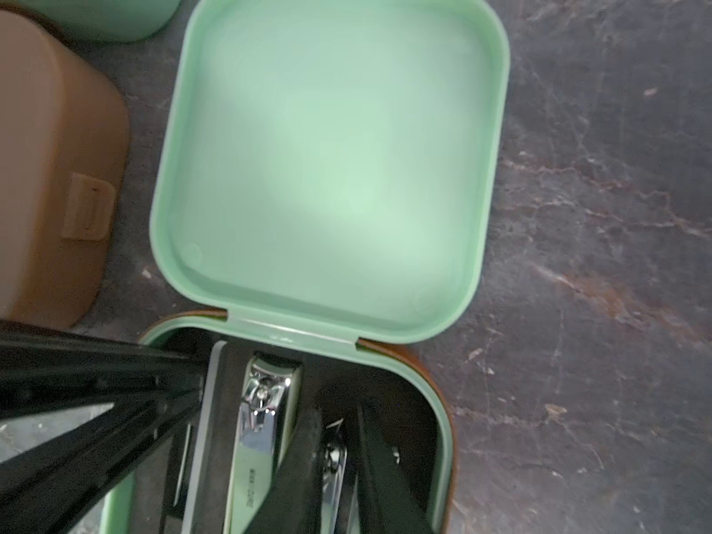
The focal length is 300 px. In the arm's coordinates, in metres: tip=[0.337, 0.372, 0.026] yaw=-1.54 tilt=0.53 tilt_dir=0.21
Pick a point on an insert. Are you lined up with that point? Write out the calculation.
Insert: at (383, 384)
Where the gripper would land: (346, 414)
Offset right in the picture: about 0.012 m
Offset up in the picture: about 0.010 m
Picture right, in the arm's axes = (cos(yaw), sin(yaw)) = (cos(-1.54), sin(-1.54)) = (0.031, -1.000)
Picture up, in the arm's axes = (-sin(yaw), cos(yaw)) = (1.000, 0.031)
Move = offset right * picture right + offset up * picture up = 0.012 * (0.031, -1.000) + 0.010 * (1.000, 0.031) = (0.010, -0.012) m
New position = tip + move = (0.337, 0.372) + (0.010, -0.012) = (0.347, 0.360) m
Length of the move = sqrt(0.010^2 + (-0.012)^2) = 0.016 m
Lined up (within 0.02 m)? 0.016 < 0.02, so yes
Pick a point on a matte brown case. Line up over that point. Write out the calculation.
Matte brown case: at (14, 161)
Where the gripper would land: (346, 414)
Offset right in the picture: about -0.105 m
Offset up in the picture: about 0.079 m
Picture right, in the arm's axes = (cos(yaw), sin(yaw)) = (cos(-1.54), sin(-1.54)) = (0.031, -1.000)
Picture up, in the arm's axes = (-sin(yaw), cos(yaw)) = (1.000, 0.031)
Move = offset right * picture right + offset up * picture up = -0.105 * (0.031, -1.000) + 0.079 * (1.000, 0.031) = (0.076, 0.107) m
New position = tip + move = (0.337, 0.372) + (0.076, 0.107) = (0.413, 0.479) m
Length of the move = sqrt(0.076^2 + 0.107^2) = 0.131 m
Lined up to begin with (within 0.02 m)? 0.131 >= 0.02, so no
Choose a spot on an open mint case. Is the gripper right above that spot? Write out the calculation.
Open mint case: at (327, 161)
Where the gripper would land: (346, 414)
Offset right in the picture: about -0.007 m
Offset up in the picture: about 0.083 m
Picture right, in the arm's axes = (cos(yaw), sin(yaw)) = (cos(-1.54), sin(-1.54)) = (0.031, -1.000)
Picture up, in the arm's axes = (-sin(yaw), cos(yaw)) = (1.000, 0.031)
Move = offset right * picture right + offset up * picture up = -0.007 * (0.031, -1.000) + 0.083 * (1.000, 0.031) = (0.083, 0.010) m
New position = tip + move = (0.337, 0.372) + (0.083, 0.010) = (0.420, 0.382) m
Length of the move = sqrt(0.083^2 + 0.010^2) = 0.084 m
Lined up (within 0.02 m)? 0.084 >= 0.02, so no
